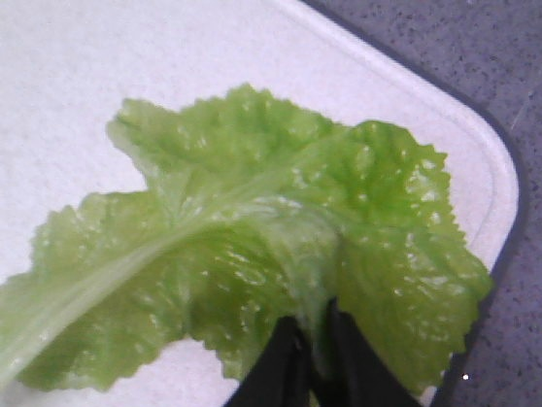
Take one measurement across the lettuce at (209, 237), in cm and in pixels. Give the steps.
True size ~ 13.7 cm
Edge pixels: (35, 236), (463, 240)
Apparent size = sqrt((463 - 35)**2 + (240 - 236)**2) = 428 px
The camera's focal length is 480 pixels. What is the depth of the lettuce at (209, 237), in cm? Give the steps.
Depth = focal length * true size / apparent size = 480 * 13.7 / 428 = 15.4 cm
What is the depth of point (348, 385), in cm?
8.2
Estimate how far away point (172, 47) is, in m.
0.191
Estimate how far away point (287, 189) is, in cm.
14.8
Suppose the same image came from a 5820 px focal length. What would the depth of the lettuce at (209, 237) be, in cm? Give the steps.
Depth = focal length * true size / apparent size = 5820 * 13.7 / 428 = 186.3 cm
